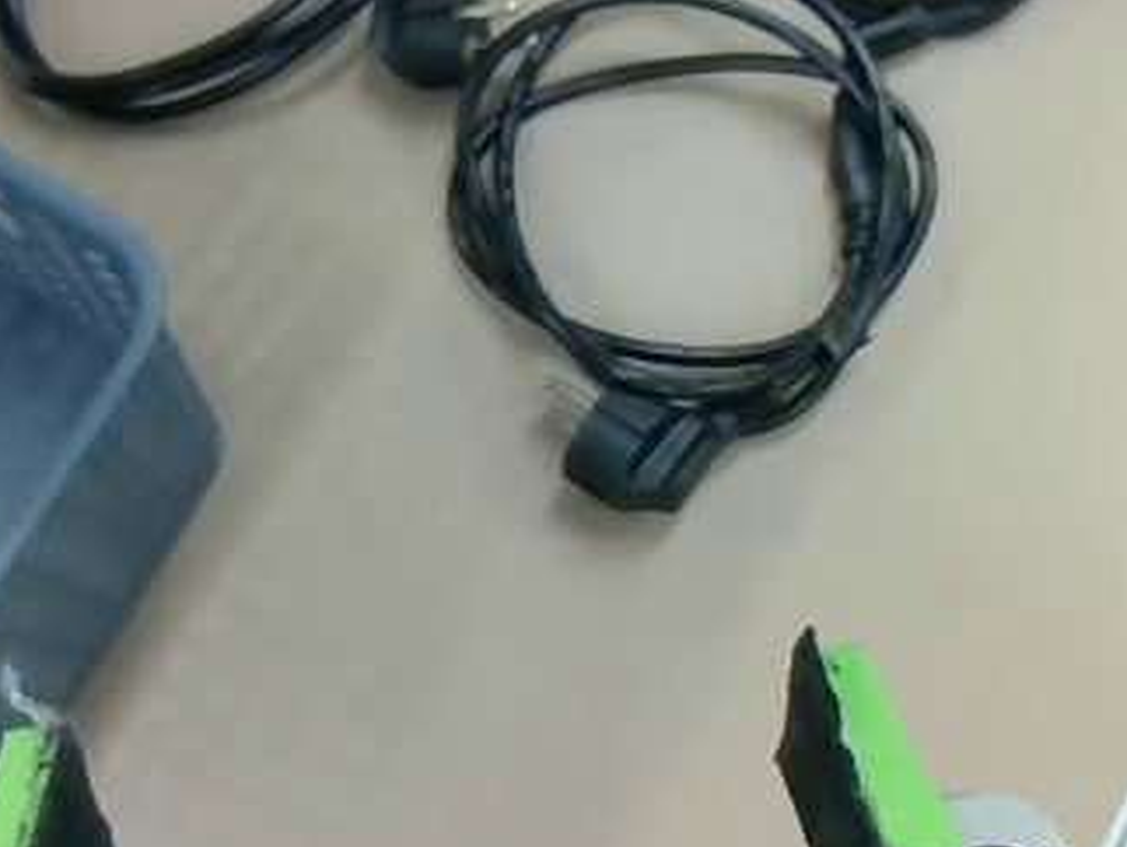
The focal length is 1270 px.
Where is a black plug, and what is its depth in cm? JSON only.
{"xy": [642, 453], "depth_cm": 36.4}
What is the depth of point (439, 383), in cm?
40.4
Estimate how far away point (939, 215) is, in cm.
41.5
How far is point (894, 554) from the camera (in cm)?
38.6
